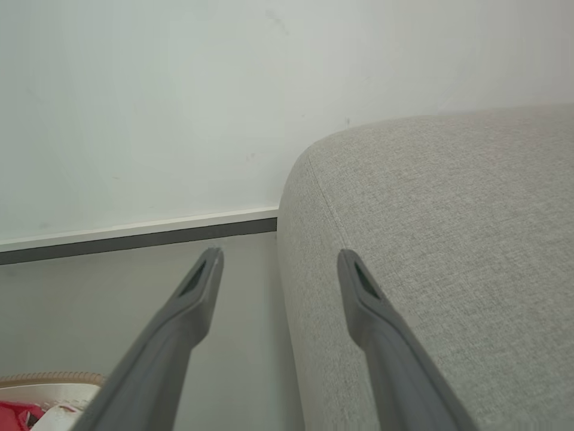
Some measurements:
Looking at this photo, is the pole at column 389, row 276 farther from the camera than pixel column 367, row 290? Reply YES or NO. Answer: I'd need a view that shows the pole, and this one doesn't.
Give the pixel coordinates of a dark skirting board. Answer: column 84, row 246
